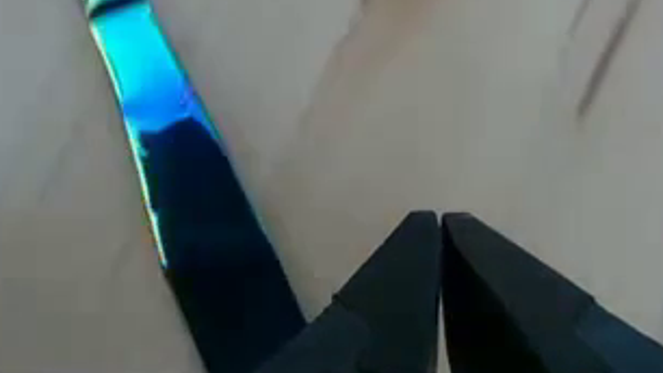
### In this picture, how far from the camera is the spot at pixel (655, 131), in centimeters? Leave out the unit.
15.2

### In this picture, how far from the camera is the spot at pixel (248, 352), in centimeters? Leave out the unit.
13.6

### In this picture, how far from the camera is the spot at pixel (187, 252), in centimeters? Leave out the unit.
13.3

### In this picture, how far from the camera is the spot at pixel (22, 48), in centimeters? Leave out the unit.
12.7

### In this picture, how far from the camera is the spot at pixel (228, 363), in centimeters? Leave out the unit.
13.6

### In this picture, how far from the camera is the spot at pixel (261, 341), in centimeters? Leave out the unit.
13.6

